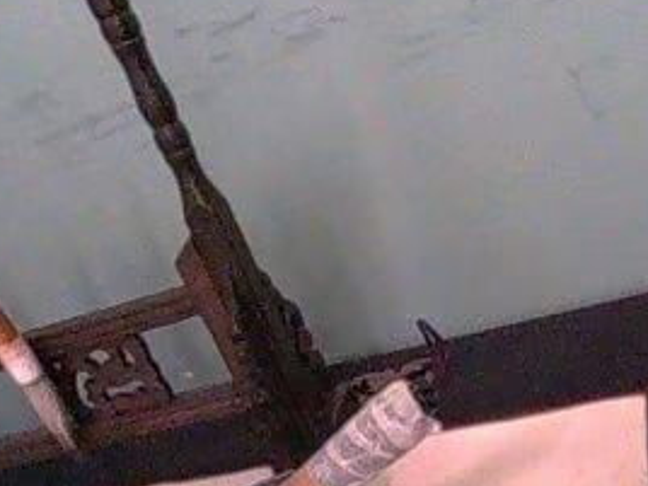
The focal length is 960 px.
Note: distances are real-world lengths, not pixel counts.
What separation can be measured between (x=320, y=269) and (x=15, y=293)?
177 millimetres

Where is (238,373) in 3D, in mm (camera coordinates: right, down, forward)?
(-33, 51, 377)

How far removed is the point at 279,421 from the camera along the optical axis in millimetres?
375

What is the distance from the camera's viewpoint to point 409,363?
47.9 cm

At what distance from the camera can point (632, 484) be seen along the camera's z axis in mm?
330

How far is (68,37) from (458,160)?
0.191 m

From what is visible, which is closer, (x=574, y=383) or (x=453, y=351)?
(x=574, y=383)

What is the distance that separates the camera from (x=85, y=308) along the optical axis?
0.548 m

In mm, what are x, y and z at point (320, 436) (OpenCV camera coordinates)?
(-1, 81, 396)

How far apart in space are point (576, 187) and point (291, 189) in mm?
140

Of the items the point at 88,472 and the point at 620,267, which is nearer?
the point at 620,267

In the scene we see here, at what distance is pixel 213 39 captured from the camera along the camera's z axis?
460 millimetres

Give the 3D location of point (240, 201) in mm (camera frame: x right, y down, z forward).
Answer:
(-40, -19, 493)

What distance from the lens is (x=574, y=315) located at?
0.459 m

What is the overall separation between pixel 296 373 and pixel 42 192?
0.199 metres

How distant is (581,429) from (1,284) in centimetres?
33.7

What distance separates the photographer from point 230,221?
37.2 cm

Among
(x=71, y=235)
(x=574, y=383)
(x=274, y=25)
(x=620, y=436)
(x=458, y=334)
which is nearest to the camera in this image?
(x=620, y=436)

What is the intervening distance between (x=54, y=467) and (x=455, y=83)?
291 mm

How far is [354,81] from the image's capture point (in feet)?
1.481

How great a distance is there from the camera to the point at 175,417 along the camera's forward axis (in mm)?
408

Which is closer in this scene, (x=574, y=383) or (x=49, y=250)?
(x=574, y=383)

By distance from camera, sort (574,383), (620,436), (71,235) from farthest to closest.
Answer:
(71,235)
(574,383)
(620,436)
